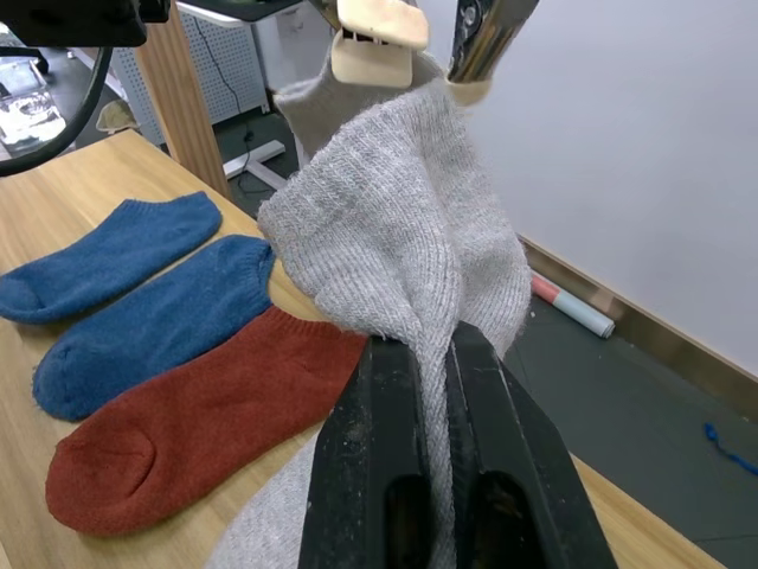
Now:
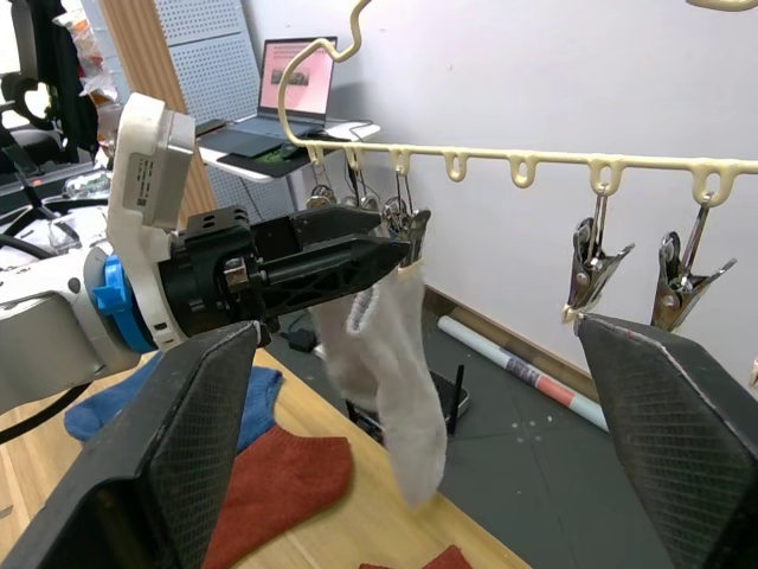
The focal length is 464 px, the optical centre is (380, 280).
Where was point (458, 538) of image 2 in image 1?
hidden
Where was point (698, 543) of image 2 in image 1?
on the gripper
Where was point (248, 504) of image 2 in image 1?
[241, 400]
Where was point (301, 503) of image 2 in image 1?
[309, 399]
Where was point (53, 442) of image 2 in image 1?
out of view
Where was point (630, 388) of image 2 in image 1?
on the gripper
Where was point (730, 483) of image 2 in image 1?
on the gripper
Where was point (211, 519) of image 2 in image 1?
on the gripper
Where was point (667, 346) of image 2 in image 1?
on the gripper
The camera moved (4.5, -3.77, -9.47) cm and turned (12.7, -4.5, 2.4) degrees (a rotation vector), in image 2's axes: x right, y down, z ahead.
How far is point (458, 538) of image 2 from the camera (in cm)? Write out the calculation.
In image 1: hidden, so can't triangulate
Depth by eye ≈ 34.3 cm
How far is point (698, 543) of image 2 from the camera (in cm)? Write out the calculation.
In image 1: it moves with the camera, so can't triangulate
Depth by eye ≈ 6.7 cm
